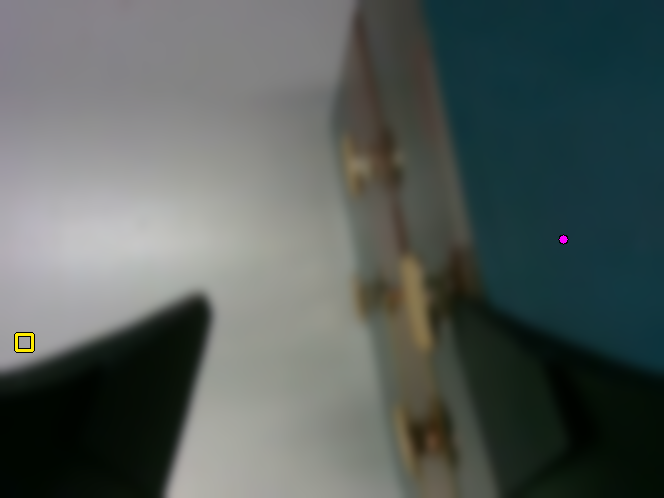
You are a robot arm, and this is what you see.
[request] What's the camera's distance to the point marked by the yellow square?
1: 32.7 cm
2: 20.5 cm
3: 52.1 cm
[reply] 1
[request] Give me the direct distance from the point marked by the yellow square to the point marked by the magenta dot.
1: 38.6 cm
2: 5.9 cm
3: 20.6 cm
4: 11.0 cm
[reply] 1
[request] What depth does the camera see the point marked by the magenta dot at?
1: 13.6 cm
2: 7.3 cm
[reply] 1
